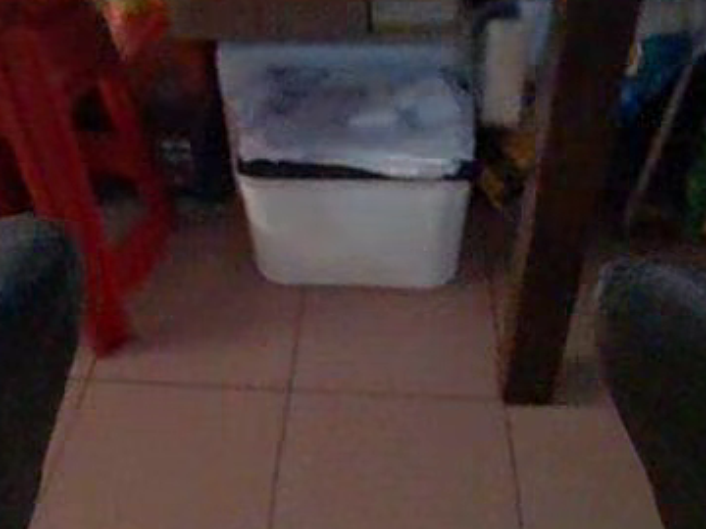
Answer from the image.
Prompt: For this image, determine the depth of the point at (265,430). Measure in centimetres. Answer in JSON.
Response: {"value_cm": 102.0}

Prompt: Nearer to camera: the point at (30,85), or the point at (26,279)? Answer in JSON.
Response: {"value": "point at (26,279)"}

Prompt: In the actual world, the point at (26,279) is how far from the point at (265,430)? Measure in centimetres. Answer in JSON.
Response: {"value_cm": 96.4}

